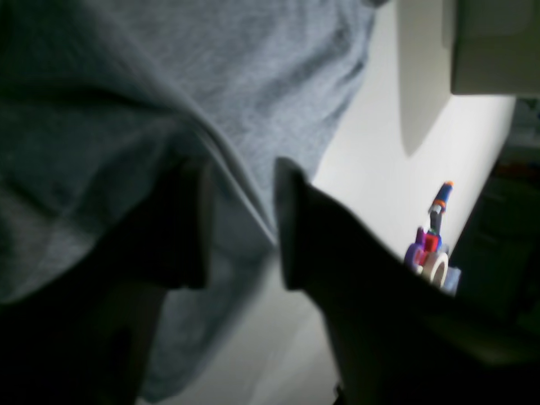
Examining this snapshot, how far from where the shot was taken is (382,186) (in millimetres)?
442

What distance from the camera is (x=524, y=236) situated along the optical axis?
3.249m

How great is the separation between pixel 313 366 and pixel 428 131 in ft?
1.359

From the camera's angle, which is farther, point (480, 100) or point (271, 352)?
point (480, 100)

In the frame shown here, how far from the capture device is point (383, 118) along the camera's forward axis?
38.5 centimetres

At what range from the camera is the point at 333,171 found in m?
0.326

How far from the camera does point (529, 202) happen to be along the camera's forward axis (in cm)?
323.1

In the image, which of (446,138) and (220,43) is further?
(446,138)

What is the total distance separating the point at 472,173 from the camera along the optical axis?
3.198ft

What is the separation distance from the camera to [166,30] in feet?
0.482

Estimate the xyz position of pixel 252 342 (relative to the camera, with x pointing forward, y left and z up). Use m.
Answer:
(0.291, 0.017, -0.133)

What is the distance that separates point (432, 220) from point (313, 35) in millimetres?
600

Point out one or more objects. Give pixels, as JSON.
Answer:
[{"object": "grey fabric", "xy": [52, 112]}]

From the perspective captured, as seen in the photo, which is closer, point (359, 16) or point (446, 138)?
point (359, 16)

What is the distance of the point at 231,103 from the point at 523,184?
155.59 inches

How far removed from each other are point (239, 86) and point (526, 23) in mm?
522

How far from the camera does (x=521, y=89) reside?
0.524 m

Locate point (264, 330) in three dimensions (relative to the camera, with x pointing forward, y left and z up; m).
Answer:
(0.302, 0.007, -0.125)
